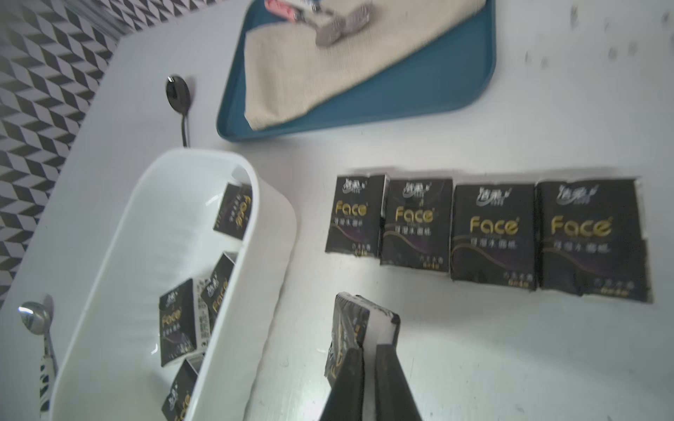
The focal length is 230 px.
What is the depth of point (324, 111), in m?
0.231
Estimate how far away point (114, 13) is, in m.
0.487
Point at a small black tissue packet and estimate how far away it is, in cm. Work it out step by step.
Position in the image: (492, 256)
Opposite edges: (493, 283), (494, 184)
Size in pixels = √((494 − 493)² + (283 − 184)²) = 99 px
True size ≈ 5.7 cm
Depth = focal length × true size ÷ size in pixels = 230 × 5.7 ÷ 99 = 13.2 cm
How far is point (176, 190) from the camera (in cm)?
23.8
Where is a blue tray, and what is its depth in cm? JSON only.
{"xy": [441, 78], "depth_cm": 19.3}
